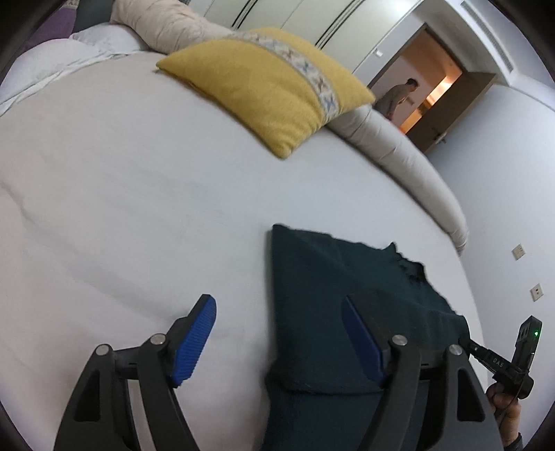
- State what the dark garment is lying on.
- The dark garment is lying on a bed covered with a white sheet.
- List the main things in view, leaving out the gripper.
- Yellow cushion, dark garment, white-sheeted bed, wall sockets, person in the background
- Estimate the distance between the camera and the spot at pixel (204, 267). No need to be exact.
- 6 inches
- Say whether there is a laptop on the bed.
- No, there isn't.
- farther from camera: the spot at pixel (296, 345) than the yellow cushion at (264, 87)? (Y/N)
- N
